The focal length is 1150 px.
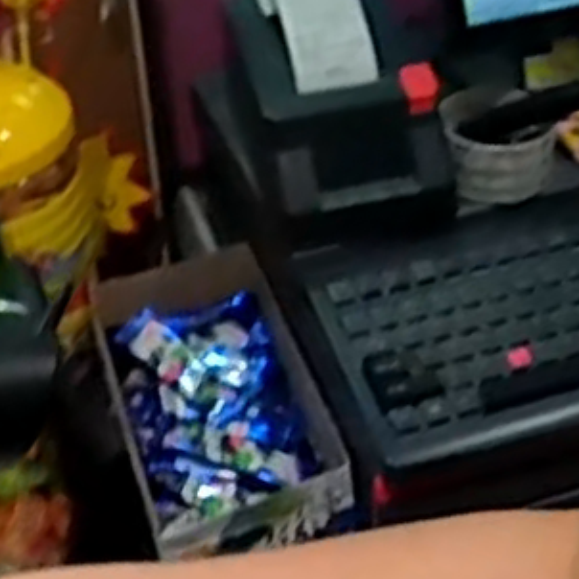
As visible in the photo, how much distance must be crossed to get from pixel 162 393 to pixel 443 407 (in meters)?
0.225

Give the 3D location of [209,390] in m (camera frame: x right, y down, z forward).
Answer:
(-0.055, 0.068, 0.810)

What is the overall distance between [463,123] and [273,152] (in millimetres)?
147

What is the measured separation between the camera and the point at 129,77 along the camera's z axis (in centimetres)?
92.0

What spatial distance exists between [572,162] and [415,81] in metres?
0.154

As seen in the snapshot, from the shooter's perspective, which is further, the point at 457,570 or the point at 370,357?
the point at 370,357

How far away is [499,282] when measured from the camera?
2.428 ft

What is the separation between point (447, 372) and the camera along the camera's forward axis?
2.275ft

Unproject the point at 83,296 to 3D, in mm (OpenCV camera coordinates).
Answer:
(-149, 4, 844)

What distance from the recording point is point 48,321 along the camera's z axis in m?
0.567

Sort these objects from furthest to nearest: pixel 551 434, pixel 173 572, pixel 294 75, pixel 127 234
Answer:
pixel 127 234 → pixel 294 75 → pixel 551 434 → pixel 173 572

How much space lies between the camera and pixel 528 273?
2.439ft

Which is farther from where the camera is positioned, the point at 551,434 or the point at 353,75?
the point at 353,75

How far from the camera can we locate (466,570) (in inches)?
16.52

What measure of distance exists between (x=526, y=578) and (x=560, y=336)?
12.42 inches

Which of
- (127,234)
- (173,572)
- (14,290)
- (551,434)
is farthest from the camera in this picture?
(127,234)

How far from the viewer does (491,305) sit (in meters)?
0.727

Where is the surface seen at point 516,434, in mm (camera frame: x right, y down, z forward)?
(133, 84, 686)

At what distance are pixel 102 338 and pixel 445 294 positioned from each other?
0.826 ft

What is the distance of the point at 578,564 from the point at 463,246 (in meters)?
0.363

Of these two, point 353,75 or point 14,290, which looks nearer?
point 14,290

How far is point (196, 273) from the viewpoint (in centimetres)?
87.5

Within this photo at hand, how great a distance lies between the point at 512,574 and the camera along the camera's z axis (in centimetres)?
41.9
